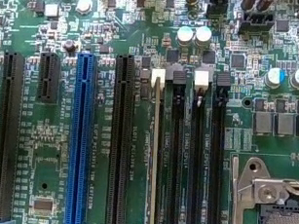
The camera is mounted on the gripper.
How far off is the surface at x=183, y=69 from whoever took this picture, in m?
Roughly 0.20 meters.

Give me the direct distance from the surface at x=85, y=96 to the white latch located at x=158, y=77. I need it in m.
0.04 meters

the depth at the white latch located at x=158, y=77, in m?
Its depth is about 0.19 meters.

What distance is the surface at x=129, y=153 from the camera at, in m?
It's about 0.20 meters away.

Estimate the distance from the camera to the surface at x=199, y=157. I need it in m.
It's 0.19 meters away.

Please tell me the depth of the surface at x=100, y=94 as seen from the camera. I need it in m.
The depth is 0.20 meters.

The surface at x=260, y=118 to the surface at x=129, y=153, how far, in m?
That's roughly 0.07 meters.

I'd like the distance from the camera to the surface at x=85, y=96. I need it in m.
It's about 0.20 meters away.

